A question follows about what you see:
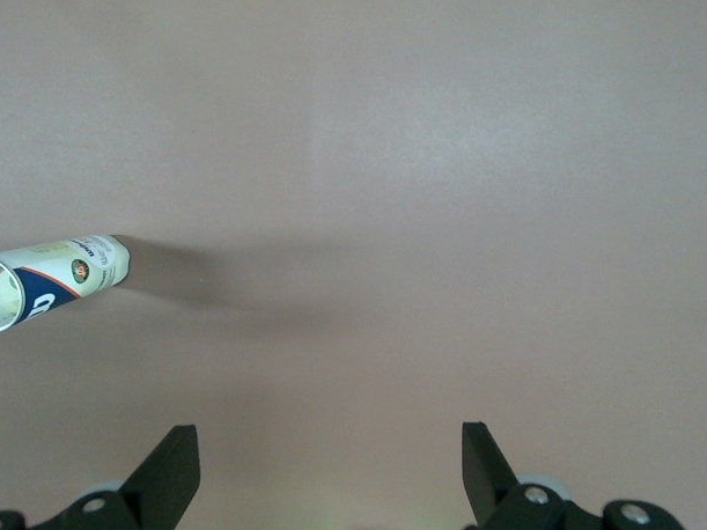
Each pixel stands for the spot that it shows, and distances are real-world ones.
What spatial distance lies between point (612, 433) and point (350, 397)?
39.1cm

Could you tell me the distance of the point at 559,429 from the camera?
25.60 inches

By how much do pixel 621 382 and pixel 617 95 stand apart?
39.5 centimetres

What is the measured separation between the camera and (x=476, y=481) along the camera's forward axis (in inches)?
5.25

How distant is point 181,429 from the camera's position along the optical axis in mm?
154

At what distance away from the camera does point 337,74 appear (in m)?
0.576

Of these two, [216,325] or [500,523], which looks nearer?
[500,523]

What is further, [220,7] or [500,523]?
[220,7]

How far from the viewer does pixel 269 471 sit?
0.682 metres

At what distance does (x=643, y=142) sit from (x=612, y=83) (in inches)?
3.43

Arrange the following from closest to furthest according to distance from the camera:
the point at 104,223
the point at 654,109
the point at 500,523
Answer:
1. the point at 500,523
2. the point at 654,109
3. the point at 104,223

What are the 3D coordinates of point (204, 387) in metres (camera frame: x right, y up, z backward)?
(-0.220, -0.180, -0.660)

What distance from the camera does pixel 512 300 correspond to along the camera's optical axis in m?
0.619

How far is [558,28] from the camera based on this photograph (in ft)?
1.815

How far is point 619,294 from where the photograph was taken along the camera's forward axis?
2.002 ft

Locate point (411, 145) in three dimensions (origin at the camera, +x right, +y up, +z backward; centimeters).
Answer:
(7.6, 15.7, -58.7)

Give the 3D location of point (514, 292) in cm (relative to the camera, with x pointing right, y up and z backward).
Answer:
(22.3, -3.8, -61.6)

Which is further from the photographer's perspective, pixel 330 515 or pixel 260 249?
pixel 330 515

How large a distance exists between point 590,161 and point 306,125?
0.377m

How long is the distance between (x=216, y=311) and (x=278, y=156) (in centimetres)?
23.4

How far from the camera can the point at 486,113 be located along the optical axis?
1.888ft

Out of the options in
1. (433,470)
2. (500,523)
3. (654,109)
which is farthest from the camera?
(433,470)

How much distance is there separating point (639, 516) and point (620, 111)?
0.607 m
